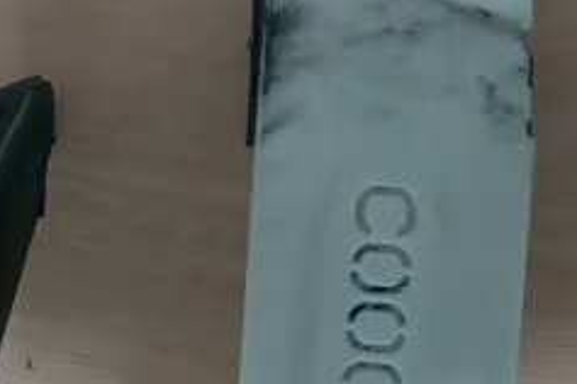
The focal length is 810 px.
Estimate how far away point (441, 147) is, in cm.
12.1
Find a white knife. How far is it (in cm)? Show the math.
Pixel: (412, 295)
Opposite edges: (250, 102), (534, 124)
Span in the image = √((534 − 250)² + (124 − 102)²) = 285 px
True span ≈ 4.3 cm
Depth = focal length × true span / span in the image = 810 × 4.3 / 285 = 12.2 cm
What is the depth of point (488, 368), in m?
0.123
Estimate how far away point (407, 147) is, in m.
0.121
